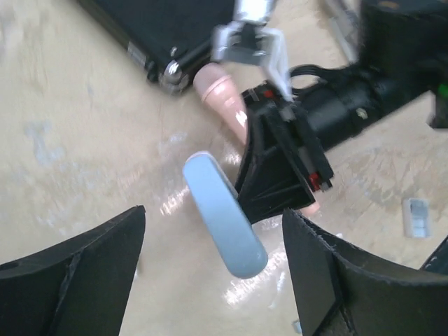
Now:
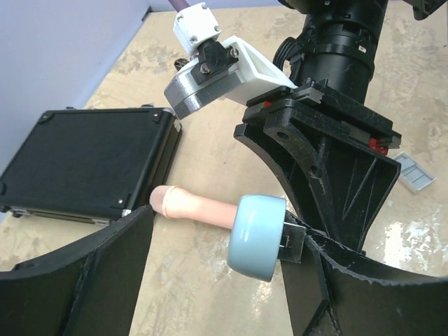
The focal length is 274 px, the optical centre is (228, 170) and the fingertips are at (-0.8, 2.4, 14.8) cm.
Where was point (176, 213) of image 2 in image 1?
[215, 104]
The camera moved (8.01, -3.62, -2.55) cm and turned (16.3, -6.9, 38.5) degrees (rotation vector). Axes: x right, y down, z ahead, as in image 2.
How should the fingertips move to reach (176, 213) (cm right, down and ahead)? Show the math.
Same point in image 1: (215, 104)
Lens distortion: small
Corrected for the turn = (215, 104) rotated by (-16.3, 6.9, -38.5) degrees = (233, 189)
Parallax in x = 233 - 176 = 57 px
Pixels from centre = 233 - 228 = 5 px
Depth = (focal length * move right - pixels from centre * move ahead) / parallax = (274 * 8.01 - 5 * (-2.55)) / 57 = (2194.74 - (-12.75)) / 57 = 2207.49 / 57 = 38.7 cm
Right of the camera = (x - centre x) * depth / focal length = (176 - 228) * 38.7 / 274 = -7.3 cm
Down from the camera = (y - centre y) * depth / focal length = (213 - 170) * 38.7 / 274 = 6.1 cm
From the fingertips = (right, down, depth) - fingertips = (-7.3, 6.1, 38.7) - (-0.8, 2.4, 14.8) = (-6.5, 3.7, 23.9) cm
Would the fingertips close on that exact spot? no
